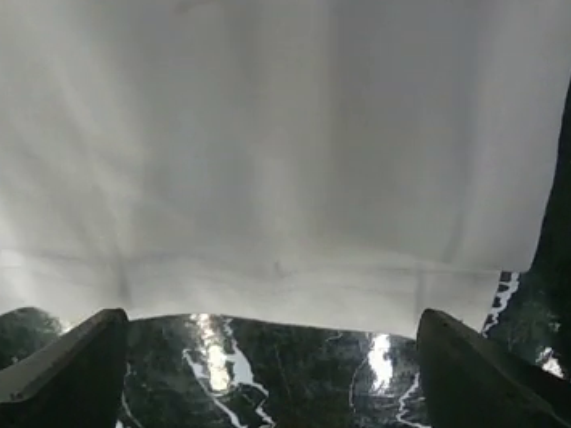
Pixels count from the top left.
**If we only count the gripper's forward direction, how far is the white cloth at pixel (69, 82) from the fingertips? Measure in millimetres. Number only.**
24

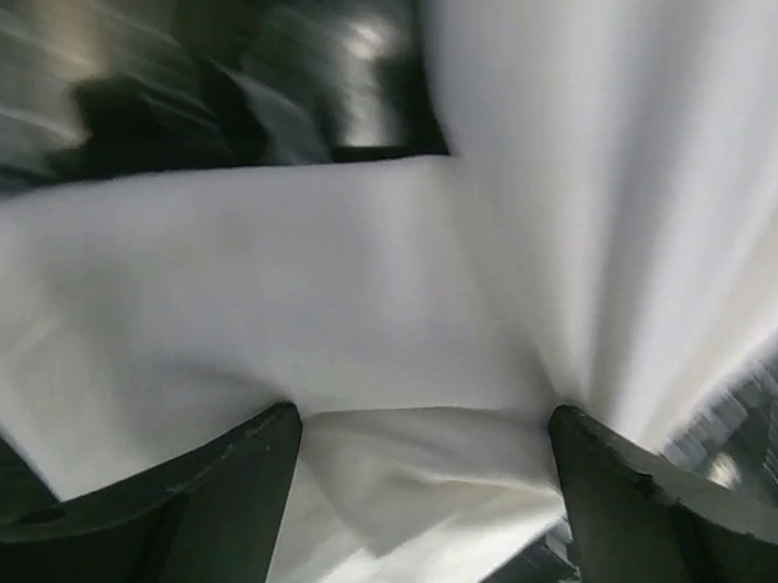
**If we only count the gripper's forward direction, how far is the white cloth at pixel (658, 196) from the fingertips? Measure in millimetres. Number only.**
28

